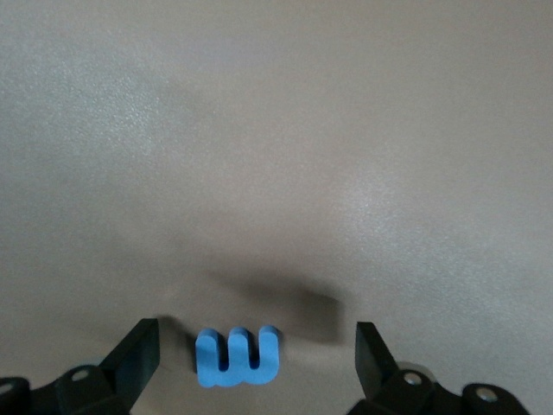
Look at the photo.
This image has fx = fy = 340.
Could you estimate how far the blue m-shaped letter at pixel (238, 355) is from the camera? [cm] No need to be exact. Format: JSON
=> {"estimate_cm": 15}
